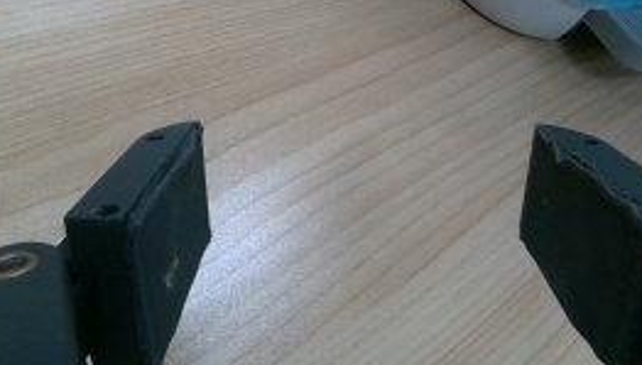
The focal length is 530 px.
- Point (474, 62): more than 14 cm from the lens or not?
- Yes.
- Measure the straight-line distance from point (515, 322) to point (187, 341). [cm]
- 9.9 cm.
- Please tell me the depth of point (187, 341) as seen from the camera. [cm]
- 13.8 cm.
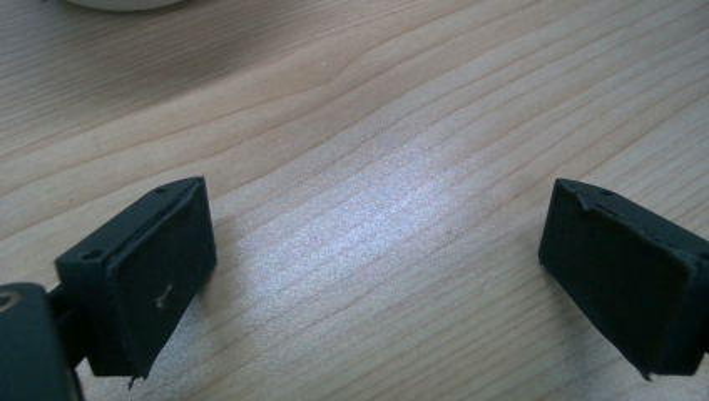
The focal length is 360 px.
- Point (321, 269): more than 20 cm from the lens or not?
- No.
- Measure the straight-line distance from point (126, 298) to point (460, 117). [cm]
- 10.4 cm.
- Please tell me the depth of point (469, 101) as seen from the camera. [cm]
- 12.2 cm.
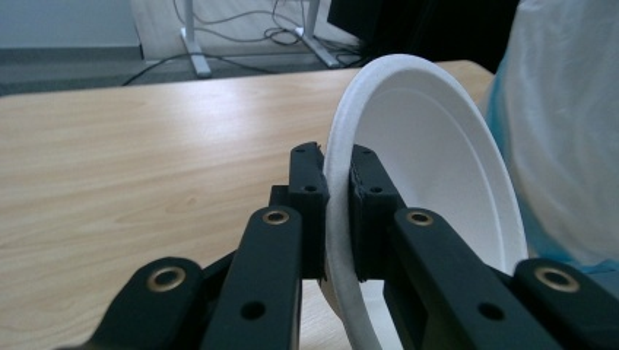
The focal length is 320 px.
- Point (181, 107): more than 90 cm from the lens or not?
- No.
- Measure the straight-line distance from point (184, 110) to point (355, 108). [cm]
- 32.4 cm.
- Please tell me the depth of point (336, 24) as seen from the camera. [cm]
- 207.0 cm.
